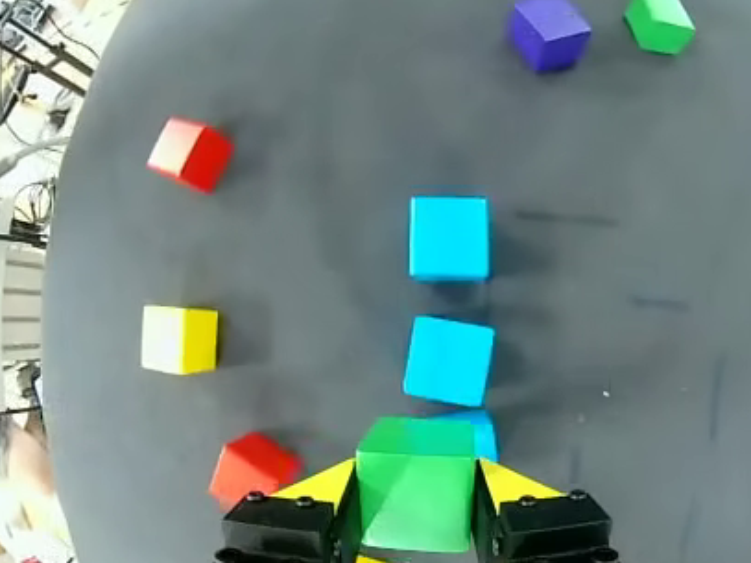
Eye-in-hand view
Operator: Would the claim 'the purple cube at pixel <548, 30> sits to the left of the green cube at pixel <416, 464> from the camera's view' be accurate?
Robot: no
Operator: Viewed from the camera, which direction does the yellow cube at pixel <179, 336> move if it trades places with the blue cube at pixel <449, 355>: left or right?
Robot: right
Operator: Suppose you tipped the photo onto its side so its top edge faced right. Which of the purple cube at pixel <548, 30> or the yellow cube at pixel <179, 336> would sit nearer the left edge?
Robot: the yellow cube
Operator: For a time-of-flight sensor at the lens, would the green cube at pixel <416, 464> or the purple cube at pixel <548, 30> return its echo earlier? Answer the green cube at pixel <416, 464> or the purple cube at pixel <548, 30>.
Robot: the green cube
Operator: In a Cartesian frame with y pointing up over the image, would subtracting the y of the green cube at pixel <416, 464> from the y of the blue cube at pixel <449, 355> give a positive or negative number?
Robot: positive
